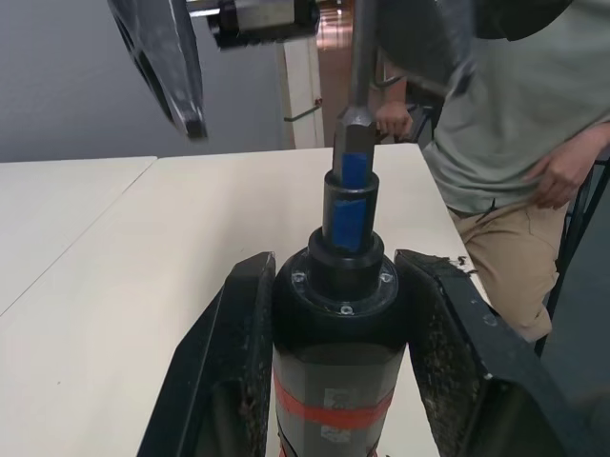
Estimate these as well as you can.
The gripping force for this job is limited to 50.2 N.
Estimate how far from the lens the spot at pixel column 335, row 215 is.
The picture puts the spot at pixel column 335, row 215 at a depth of 73 mm.
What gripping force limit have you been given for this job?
50.2 N
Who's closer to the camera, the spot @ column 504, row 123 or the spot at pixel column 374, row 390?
Of the two, the spot @ column 504, row 123 and the spot at pixel column 374, row 390, the one nearest the camera is the spot at pixel column 374, row 390.
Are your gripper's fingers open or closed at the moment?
They are partly open, with a cylindrical object between them.
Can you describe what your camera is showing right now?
A black and grey cylindrical object with a red band sits between two dark gripper fingers, with a metal shaft marked in blue at its top, a pale table behind it and someone in a grey-green shirt and tan trousers at the right.
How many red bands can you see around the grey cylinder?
There is one red band around it.
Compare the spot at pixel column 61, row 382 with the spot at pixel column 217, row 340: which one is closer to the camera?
Of the spot at pixel column 217, row 340 and the spot at pixel column 61, row 382, the one nearer the lens is the spot at pixel column 217, row 340.
